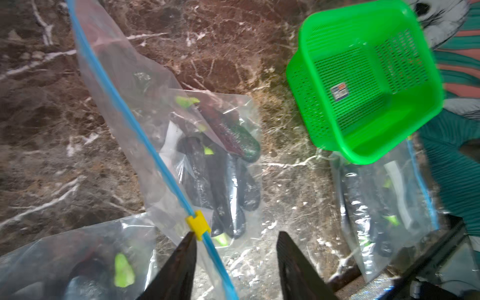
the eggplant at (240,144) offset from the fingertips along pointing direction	228mm.
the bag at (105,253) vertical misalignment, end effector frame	148mm down.
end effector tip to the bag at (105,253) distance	251mm.
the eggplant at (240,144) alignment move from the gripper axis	10mm right; 57mm down.
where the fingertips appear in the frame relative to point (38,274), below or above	Above.
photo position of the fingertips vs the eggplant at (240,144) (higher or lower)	Lower.
